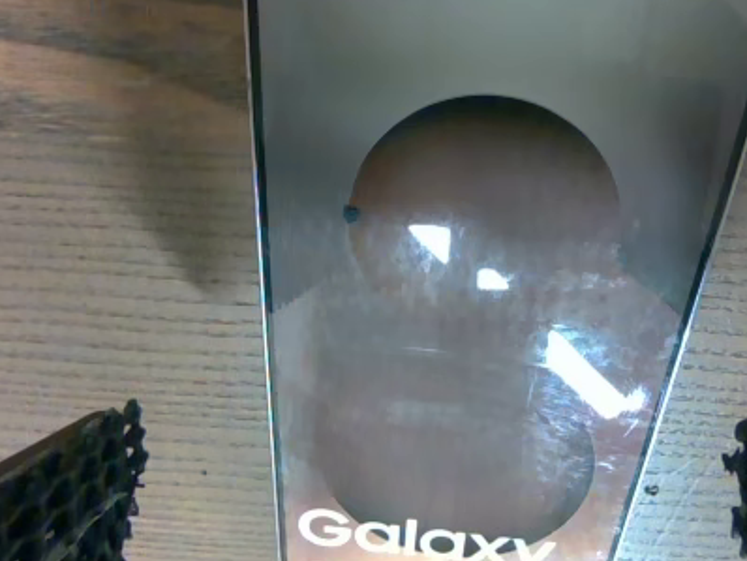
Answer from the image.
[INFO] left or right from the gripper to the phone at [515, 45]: Right.
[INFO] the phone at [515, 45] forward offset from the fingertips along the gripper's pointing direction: 0.027 meters.
